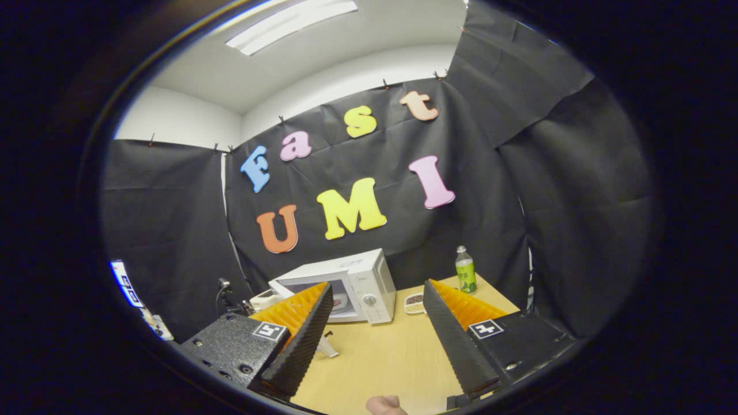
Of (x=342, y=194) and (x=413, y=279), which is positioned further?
(x=342, y=194)

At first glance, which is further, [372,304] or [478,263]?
[478,263]

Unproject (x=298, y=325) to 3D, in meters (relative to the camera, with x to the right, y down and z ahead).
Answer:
(-0.043, 0.077, 0.085)

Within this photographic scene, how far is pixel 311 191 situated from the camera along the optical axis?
3.582 feet

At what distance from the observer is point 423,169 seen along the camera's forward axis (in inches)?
37.76

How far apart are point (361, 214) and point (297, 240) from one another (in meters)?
0.453

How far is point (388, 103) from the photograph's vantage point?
3.419 feet

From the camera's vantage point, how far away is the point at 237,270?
104.5 centimetres

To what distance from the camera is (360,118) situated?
106.0 centimetres

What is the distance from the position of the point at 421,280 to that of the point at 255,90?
2.857m

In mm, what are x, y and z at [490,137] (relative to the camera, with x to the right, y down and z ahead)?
(687, -481, 816)

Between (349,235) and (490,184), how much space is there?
33.68 inches

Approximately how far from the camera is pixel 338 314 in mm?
614

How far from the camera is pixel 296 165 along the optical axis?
111.5 centimetres

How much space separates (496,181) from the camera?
0.830 metres

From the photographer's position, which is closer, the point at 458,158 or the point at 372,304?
the point at 372,304

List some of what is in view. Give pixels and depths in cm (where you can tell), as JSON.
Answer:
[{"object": "small white box", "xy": [346, 285], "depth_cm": 59.4}, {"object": "wooden table", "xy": [380, 363]}, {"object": "small dish", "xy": [413, 301], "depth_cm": 65.7}]

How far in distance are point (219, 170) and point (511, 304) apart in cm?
198.4
